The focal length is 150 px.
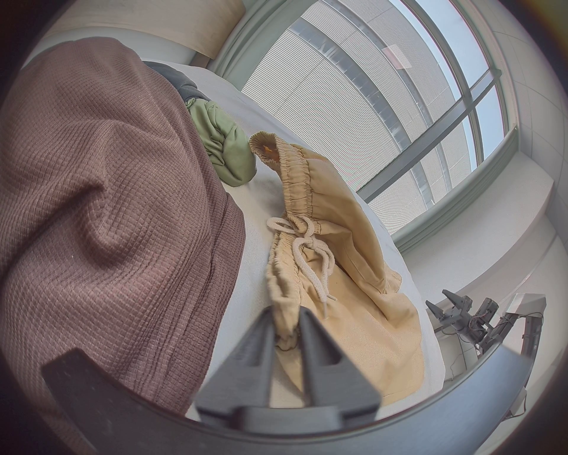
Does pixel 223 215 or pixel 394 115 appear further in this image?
pixel 394 115

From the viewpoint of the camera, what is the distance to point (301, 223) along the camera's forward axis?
161 millimetres

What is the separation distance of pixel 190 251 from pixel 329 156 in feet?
4.35

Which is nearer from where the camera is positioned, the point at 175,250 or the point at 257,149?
the point at 175,250

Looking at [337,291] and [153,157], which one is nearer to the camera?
[153,157]

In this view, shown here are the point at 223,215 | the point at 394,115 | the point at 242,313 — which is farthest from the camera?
the point at 394,115

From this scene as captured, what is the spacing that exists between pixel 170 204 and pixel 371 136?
145.9 cm

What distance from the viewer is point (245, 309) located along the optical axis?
0.09 meters

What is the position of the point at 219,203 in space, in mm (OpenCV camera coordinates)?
(-54, -20, 121)

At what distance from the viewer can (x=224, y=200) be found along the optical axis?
0.13 meters

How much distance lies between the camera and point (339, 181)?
0.491 feet

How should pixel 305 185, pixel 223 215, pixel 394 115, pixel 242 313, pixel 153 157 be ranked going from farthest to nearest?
1. pixel 394 115
2. pixel 305 185
3. pixel 223 215
4. pixel 242 313
5. pixel 153 157

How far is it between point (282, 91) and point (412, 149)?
1213 millimetres

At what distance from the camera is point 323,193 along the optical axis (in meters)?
0.15

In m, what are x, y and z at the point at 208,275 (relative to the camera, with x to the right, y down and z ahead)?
(-0.045, 0.028, 0.084)

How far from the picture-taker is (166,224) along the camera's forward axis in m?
0.07

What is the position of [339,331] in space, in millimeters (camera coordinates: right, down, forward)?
(55, 102, 129)

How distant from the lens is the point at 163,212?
6.4 cm

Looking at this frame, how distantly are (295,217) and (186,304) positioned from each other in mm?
133

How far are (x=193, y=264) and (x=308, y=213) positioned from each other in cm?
12.9

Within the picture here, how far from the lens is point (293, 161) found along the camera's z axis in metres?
0.15

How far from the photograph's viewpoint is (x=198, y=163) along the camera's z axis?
4.37 inches

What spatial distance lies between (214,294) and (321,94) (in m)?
1.28
